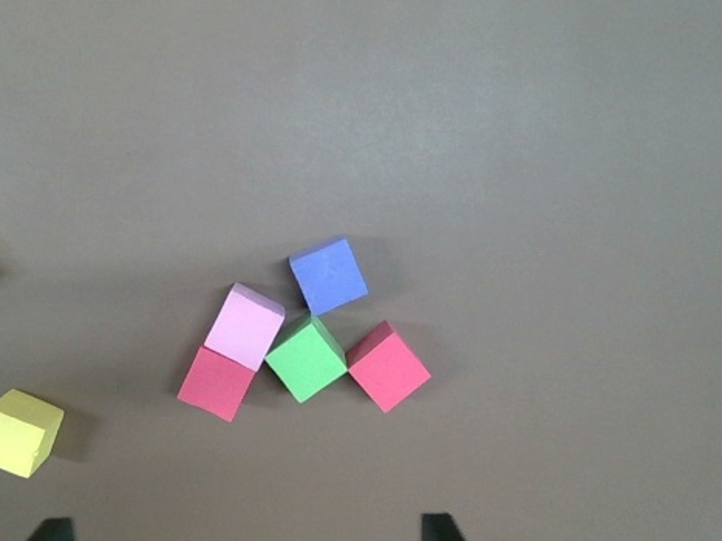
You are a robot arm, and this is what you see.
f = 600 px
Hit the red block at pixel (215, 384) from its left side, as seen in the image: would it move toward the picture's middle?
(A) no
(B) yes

(B)

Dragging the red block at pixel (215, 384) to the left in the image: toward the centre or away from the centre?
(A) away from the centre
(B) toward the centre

(A)

